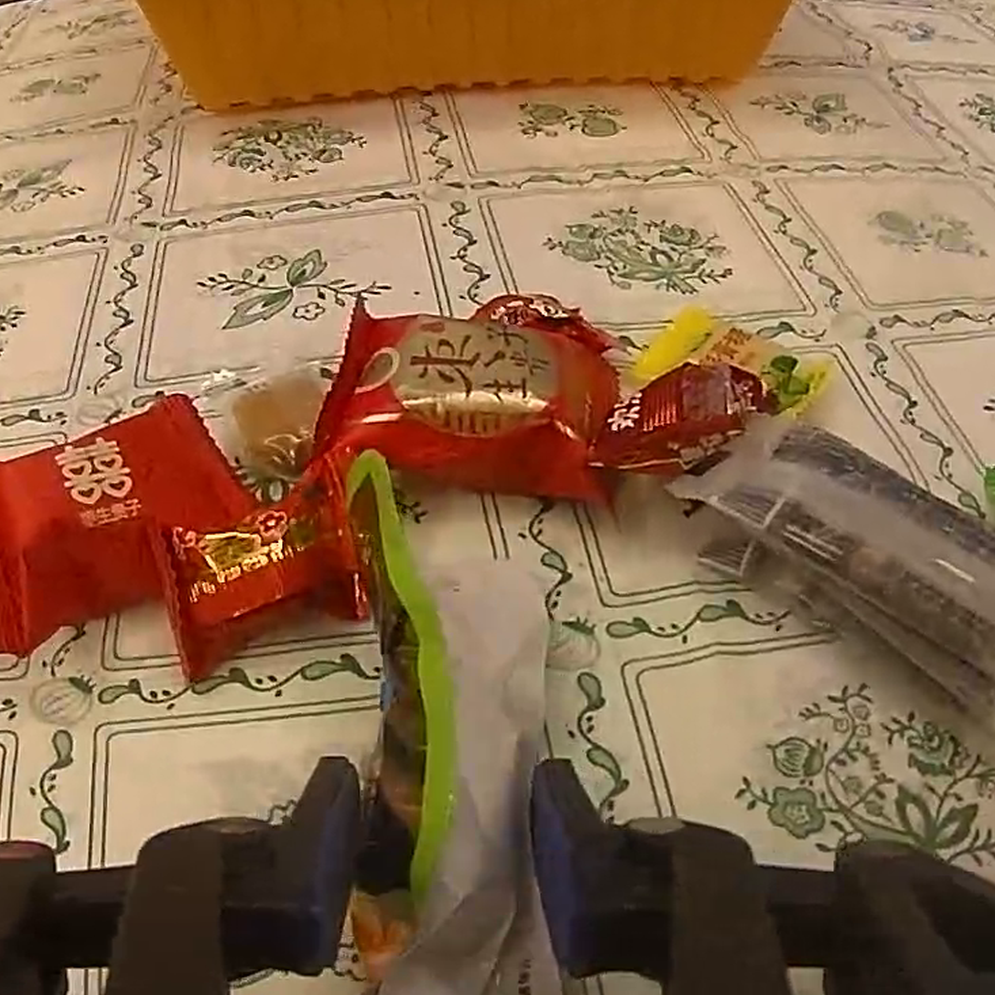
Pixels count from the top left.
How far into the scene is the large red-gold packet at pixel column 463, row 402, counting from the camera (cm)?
Approximately 20.6 centimeters
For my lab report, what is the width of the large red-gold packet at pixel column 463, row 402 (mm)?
Approximately 36 millimeters
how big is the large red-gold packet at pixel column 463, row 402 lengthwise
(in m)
Approximately 0.058 meters
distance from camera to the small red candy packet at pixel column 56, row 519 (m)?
Approximately 0.186 meters
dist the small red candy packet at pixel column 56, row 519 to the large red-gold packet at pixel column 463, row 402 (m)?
Approximately 0.085 meters
